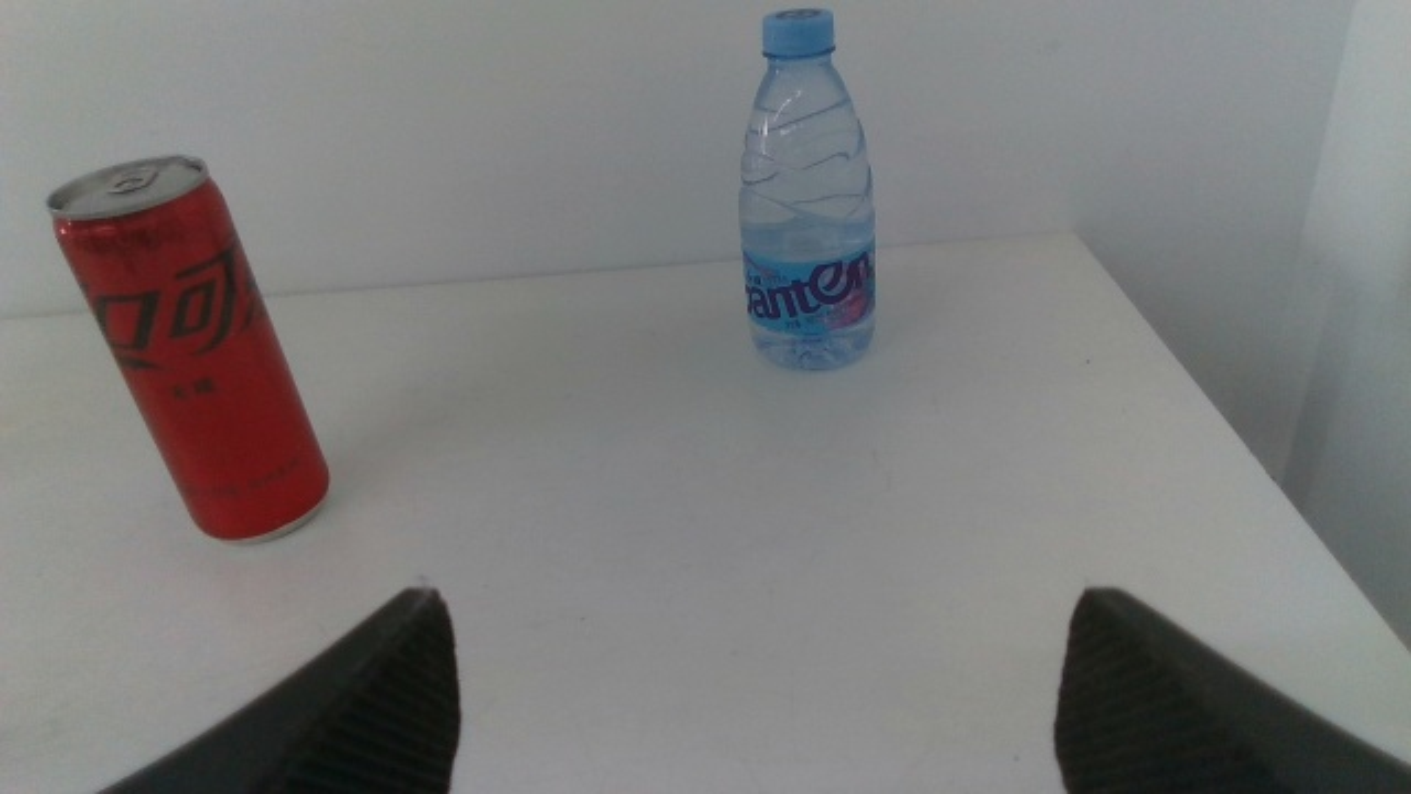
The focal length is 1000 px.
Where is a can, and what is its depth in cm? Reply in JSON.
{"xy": [195, 356], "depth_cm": 36.7}
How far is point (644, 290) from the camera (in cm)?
60.4
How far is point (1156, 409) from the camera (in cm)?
44.5
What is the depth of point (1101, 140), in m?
0.591
